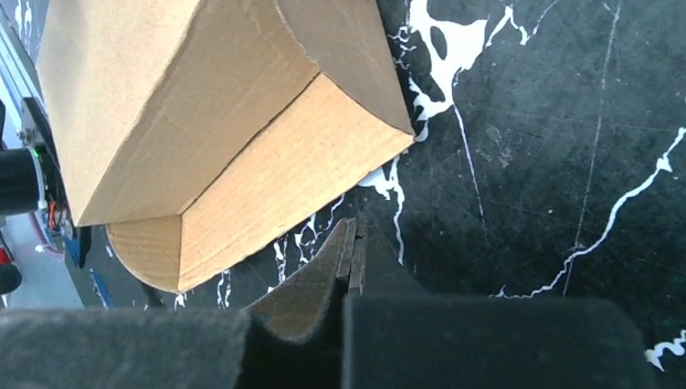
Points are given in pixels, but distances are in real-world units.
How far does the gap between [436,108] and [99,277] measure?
1.285ft

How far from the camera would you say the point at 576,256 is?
11.2 cm

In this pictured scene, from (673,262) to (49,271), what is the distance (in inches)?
25.11

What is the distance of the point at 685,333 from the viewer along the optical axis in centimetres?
9.7

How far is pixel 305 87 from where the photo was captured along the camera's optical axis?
16.9cm

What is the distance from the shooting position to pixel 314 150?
169 mm

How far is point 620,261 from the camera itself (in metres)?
0.104

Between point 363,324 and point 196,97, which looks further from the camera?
point 196,97

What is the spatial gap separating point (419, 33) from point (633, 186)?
0.231ft

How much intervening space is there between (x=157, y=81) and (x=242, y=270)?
116 mm

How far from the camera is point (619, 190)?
10.2 cm

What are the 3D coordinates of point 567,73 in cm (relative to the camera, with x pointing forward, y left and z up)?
(10.5, -5.2, 2.8)

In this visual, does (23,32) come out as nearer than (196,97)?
No

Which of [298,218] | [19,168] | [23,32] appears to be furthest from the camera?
[23,32]

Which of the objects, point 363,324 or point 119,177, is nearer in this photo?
point 363,324

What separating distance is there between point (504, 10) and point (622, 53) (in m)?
0.031

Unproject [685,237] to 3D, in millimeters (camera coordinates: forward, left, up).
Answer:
(93, -71, -9)

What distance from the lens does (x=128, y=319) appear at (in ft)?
0.113

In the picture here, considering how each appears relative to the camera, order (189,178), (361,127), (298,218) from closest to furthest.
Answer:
(361,127), (298,218), (189,178)

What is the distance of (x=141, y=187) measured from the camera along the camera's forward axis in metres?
0.209

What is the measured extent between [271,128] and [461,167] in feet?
0.276

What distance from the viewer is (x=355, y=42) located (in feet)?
0.430

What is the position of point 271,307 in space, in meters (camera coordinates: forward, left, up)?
(0.081, 0.012, -0.019)
